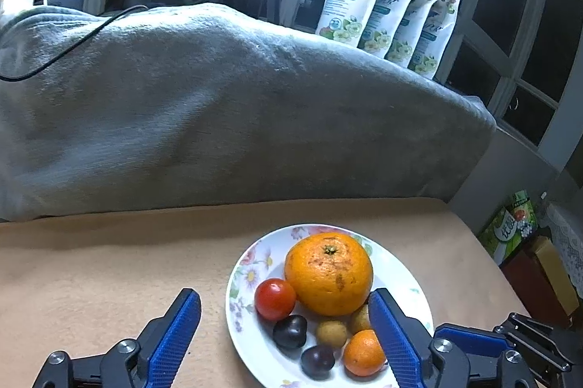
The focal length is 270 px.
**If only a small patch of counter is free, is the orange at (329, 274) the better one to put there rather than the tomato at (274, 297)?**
no

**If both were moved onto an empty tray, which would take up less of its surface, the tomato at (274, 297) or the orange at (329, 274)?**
the tomato

